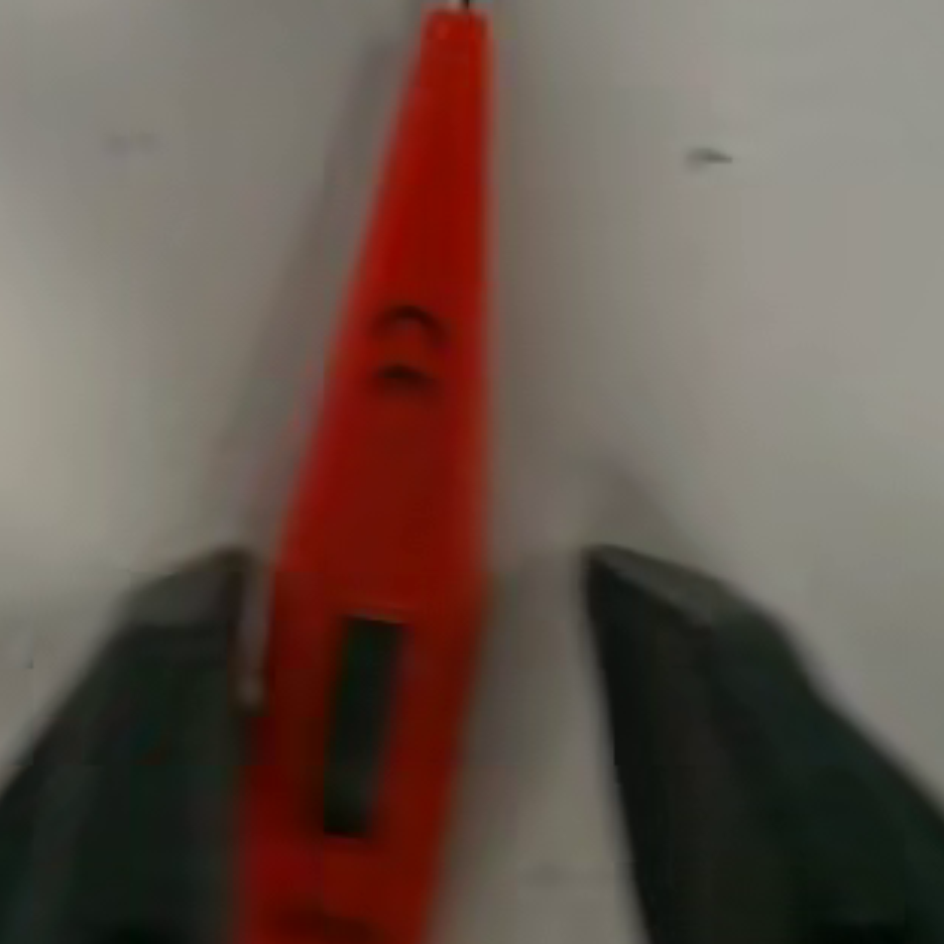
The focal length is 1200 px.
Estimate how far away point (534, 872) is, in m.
0.095
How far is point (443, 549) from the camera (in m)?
0.100
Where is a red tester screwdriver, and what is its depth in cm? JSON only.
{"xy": [382, 558], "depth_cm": 10.0}
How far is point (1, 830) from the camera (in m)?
0.078
